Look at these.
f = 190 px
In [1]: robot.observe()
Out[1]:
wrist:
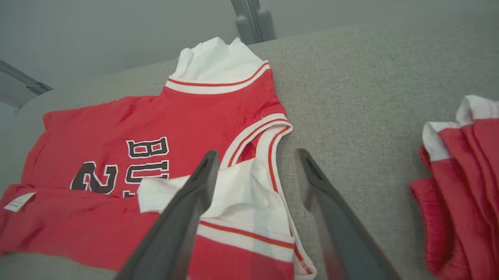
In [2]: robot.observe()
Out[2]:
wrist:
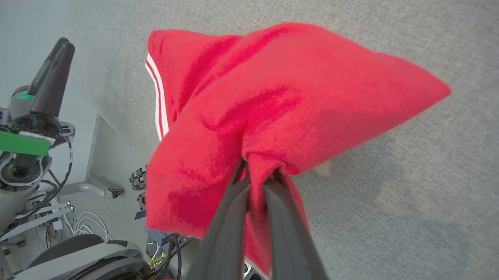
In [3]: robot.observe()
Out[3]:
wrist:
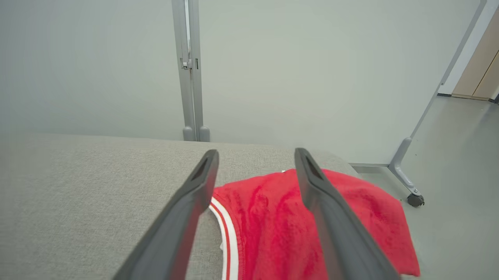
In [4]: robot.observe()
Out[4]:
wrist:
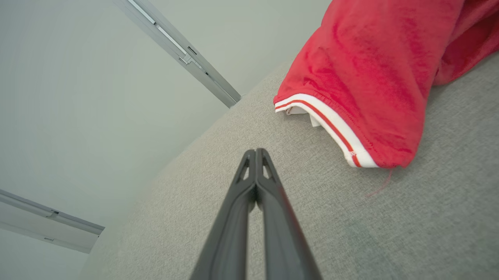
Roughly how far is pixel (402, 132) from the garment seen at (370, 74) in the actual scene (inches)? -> About 2.1 in, straight-line.
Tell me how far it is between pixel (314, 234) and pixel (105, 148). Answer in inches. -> About 31.8 in.
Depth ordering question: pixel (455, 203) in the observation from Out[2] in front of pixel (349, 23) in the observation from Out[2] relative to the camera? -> Yes
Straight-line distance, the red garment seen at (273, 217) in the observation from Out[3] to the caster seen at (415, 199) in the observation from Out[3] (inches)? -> It's about 37.1 in.
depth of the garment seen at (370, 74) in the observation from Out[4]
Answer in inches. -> It's roughly 6.1 in from the lens.
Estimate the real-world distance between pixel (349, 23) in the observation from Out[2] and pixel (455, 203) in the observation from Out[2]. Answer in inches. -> Straight line: 5.5 in.
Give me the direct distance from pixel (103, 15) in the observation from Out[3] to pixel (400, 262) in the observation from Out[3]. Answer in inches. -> approx 31.3 in
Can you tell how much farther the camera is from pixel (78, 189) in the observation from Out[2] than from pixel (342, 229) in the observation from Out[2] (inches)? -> That's about 29.6 in.
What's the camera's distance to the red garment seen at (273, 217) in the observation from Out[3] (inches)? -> It's about 8.6 in away.
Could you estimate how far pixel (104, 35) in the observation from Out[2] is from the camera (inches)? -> I'd estimate 12.8 in.
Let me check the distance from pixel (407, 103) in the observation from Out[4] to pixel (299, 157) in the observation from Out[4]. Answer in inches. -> The distance is about 4.2 in.
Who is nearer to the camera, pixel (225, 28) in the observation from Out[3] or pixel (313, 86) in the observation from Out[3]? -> Pixel (225, 28) in the observation from Out[3] is closer.
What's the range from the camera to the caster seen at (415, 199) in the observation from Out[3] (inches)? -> I'd say 32.3 in.
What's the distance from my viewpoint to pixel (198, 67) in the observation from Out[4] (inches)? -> I'd estimate 25.3 in.
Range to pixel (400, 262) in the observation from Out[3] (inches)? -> Pixel (400, 262) in the observation from Out[3] sits about 7.3 in away.
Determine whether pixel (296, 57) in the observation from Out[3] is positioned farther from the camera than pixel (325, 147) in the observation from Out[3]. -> No
